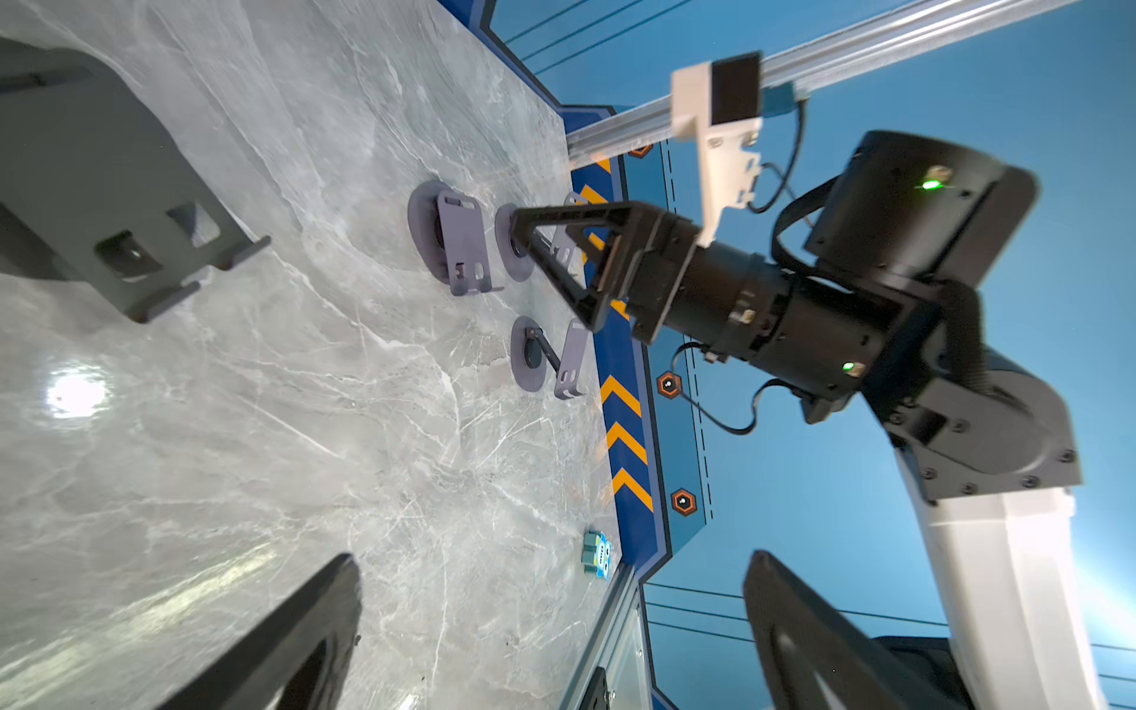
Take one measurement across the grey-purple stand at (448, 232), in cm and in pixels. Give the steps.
True size ≈ 9.8 cm
Endpoints: (434, 180), (466, 294)
Apparent size = √((466 - 434)² + (294 - 180)²) = 118 px
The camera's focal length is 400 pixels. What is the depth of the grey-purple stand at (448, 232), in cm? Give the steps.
Distance = focal length · true size / apparent size = 400 · 9.8 / 118 = 33.2 cm
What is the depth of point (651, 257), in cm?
21.1
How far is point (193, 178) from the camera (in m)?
0.172
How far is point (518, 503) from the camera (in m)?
0.412
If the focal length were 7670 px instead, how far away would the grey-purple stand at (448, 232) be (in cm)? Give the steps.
Distance = focal length · true size / apparent size = 7670 · 9.8 / 118 = 637.0 cm
